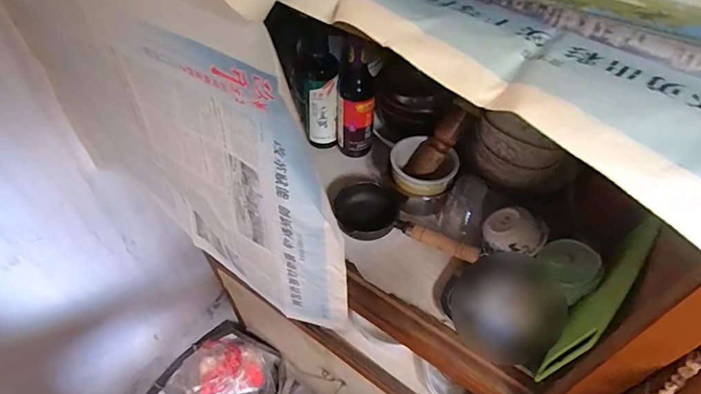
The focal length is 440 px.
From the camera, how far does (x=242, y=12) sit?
0.845ft

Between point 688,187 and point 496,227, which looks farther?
point 496,227

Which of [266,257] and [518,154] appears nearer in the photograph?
[266,257]

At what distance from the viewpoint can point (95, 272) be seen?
803 millimetres

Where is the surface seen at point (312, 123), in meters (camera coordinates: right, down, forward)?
(-0.068, -0.132, 0.785)

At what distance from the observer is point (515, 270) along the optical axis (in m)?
0.588

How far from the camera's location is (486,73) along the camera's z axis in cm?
20.4

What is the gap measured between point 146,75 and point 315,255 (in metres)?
0.243

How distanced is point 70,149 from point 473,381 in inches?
27.09

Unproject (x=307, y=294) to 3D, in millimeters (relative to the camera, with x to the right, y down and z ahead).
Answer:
(-50, 113, 506)

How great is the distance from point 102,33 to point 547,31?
1.427 feet

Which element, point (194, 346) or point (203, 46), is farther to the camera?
point (194, 346)

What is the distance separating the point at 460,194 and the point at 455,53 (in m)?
0.484

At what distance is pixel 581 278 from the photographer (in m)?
0.583

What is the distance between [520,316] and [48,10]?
694mm

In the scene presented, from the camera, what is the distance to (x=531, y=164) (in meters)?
0.648

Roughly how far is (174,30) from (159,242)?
700mm

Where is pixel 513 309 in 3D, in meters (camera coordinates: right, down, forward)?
(0.221, 0.152, 0.596)

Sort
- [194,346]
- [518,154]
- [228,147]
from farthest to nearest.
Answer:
[194,346] > [518,154] > [228,147]

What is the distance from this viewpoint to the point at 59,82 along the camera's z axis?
2.034 ft

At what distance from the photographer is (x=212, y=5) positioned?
301 millimetres

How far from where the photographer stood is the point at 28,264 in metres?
0.710

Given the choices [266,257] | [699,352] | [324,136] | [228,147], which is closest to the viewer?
[699,352]
